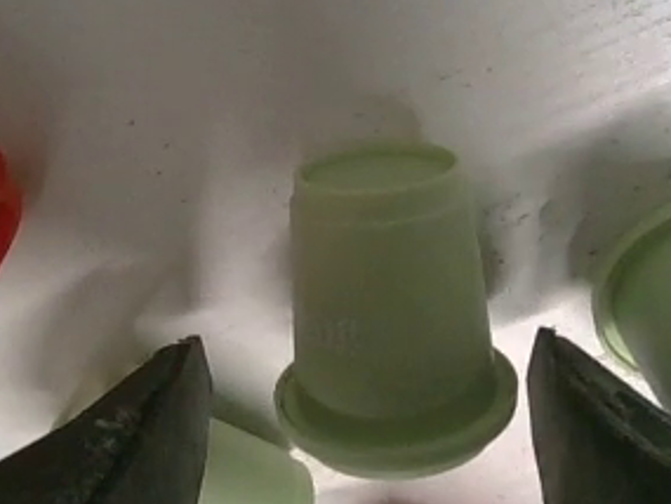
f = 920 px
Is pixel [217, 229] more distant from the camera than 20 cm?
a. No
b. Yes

a

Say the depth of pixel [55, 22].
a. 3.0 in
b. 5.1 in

b

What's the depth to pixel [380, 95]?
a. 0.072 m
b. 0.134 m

b

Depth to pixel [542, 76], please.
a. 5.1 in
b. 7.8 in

a

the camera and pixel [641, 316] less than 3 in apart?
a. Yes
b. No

b

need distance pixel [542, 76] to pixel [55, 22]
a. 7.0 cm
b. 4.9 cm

a

